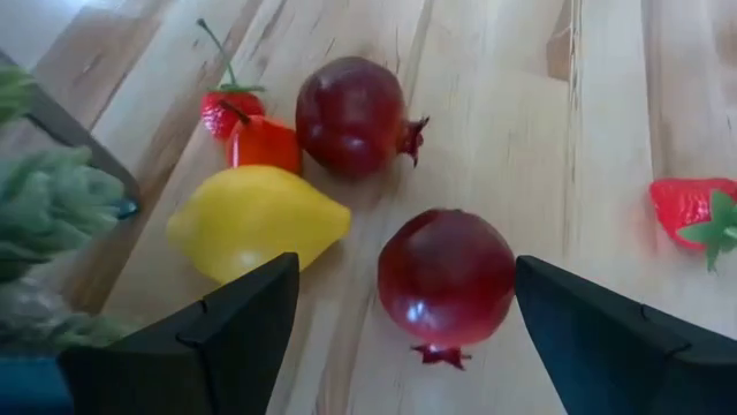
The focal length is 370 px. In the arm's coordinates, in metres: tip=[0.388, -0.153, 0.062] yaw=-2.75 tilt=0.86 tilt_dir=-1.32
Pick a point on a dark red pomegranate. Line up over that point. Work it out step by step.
Dark red pomegranate: pixel (446, 258)
Going straight down, the gripper lands at: (392, 294)
Error right in the picture: about 0.016 m
Error up in the picture: about 0.010 m
Picture right, in the arm's axes = (cos(yaw), sin(yaw)) = (cos(-2.75), sin(-2.75)) = (-0.924, -0.382)
Picture up, in the arm's axes = (-sin(yaw), cos(yaw)) = (0.382, -0.924)
Move = error right * picture right + error up * picture up = 0.016 * (-0.924, -0.382) + 0.010 * (0.382, -0.924) = (-0.011, -0.015) m
Goal = tip + move = (0.388, -0.153) + (-0.011, -0.015) = (0.377, -0.168) m
Distance to move = sqrt((-0.011)^2 + (-0.015)^2) = 0.019 m
Lined up before moving (within 0.02 m)? 0.019 < 0.02, so yes
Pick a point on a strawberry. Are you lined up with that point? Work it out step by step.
Strawberry: pixel (692, 201)
Going straight down, the gripper lands at: (392, 294)
Error right in the picture: about 0.135 m
Error up in the picture: about 0.046 m
Picture right, in the arm's axes = (cos(yaw), sin(yaw)) = (cos(-2.75), sin(-2.75)) = (-0.924, -0.382)
Picture up, in the arm's axes = (-sin(yaw), cos(yaw)) = (0.382, -0.924)
Move = error right * picture right + error up * picture up = 0.135 * (-0.924, -0.382) + 0.046 * (0.382, -0.924) = (-0.107, -0.094) m
Goal = tip + move = (0.388, -0.153) + (-0.107, -0.094) = (0.281, -0.247) m
Distance to move = sqrt((-0.107)^2 + (-0.094)^2) = 0.142 m
Lined up (within 0.02 m)? 0.142 >= 0.02, so no
